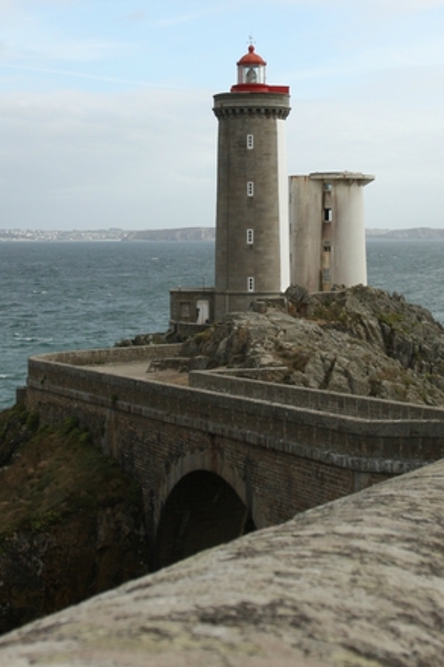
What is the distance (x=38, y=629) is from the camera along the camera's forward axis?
8.31ft

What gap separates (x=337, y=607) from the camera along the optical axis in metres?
2.59

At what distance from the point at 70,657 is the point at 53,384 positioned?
82.1 ft

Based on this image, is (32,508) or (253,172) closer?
(32,508)

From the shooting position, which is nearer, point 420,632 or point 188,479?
point 420,632

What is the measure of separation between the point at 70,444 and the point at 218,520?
17.2 feet

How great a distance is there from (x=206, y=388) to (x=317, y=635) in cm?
1972

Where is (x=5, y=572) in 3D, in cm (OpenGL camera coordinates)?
(-426, -470, -2046)

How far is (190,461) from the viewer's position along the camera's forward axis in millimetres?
19746

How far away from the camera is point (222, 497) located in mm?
20422

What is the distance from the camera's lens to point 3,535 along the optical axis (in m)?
21.0

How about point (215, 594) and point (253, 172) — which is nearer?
point (215, 594)

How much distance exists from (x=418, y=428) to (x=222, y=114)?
24981 mm

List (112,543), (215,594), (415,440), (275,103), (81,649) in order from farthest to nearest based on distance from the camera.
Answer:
(275,103) → (112,543) → (415,440) → (215,594) → (81,649)

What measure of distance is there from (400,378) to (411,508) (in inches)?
903

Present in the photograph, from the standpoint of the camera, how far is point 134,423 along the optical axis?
22177mm

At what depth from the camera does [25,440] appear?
26881 millimetres

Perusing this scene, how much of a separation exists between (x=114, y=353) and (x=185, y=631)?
96.4 ft

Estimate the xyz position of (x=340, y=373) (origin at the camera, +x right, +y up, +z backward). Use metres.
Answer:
(2.86, -0.98, -25.47)

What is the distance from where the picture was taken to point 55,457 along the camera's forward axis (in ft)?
80.3

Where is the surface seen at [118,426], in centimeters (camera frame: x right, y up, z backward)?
(-226, -205, -2296)

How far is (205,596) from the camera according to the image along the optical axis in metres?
2.67

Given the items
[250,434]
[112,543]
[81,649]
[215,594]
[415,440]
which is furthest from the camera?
[112,543]
